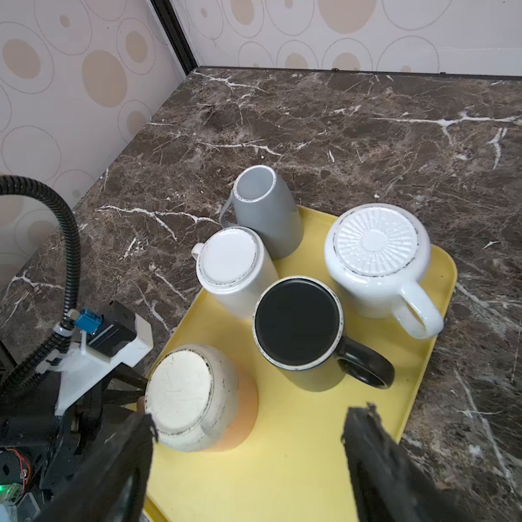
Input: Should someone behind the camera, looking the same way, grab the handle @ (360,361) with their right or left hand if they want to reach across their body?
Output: left
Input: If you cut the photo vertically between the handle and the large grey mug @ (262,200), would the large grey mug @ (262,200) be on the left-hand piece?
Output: yes
